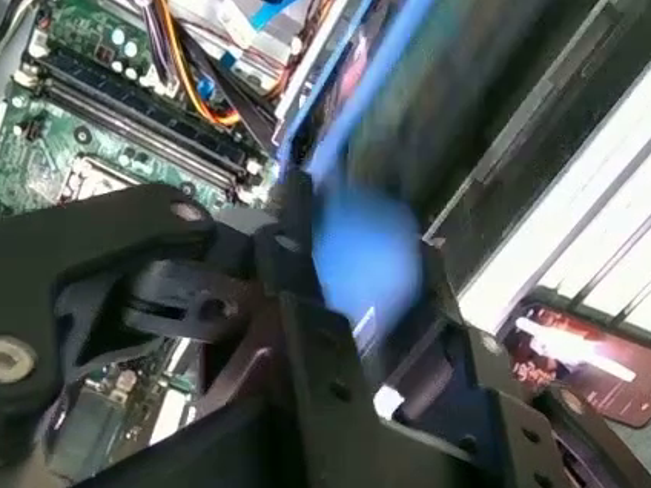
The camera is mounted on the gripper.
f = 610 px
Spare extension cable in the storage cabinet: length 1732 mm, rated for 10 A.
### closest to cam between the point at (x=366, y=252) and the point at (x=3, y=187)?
The point at (x=366, y=252).

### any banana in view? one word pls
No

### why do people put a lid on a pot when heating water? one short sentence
It traps heat so the water boils faster.

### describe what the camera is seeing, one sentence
A black gripper is over some opened-up electronics, with a green circuit board, colored wires and a blurry blue object near the fingers.

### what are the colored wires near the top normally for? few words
Carrying power or signals

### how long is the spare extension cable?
The spare extension cable is 1732 mm long.

